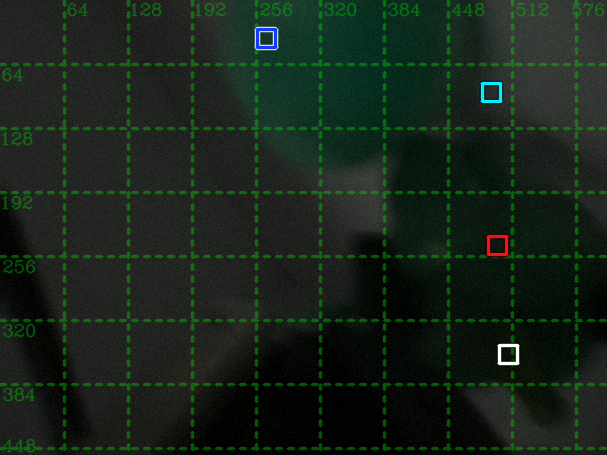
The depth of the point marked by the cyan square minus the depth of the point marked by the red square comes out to 7 cm.
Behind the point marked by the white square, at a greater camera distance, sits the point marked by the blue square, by 4 cm.
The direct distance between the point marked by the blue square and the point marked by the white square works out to 9 cm.
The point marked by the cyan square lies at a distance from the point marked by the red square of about 8 cm.
